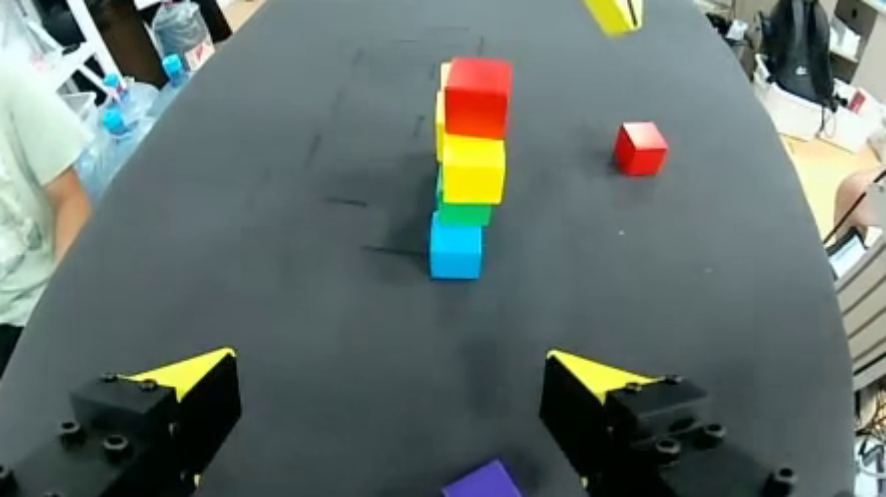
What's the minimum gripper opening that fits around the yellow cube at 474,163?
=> About 3.1 cm, judging by the image.
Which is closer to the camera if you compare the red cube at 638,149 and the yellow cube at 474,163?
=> Looks like the yellow cube.
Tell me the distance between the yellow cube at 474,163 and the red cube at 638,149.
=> Straight line: 16.0 cm.
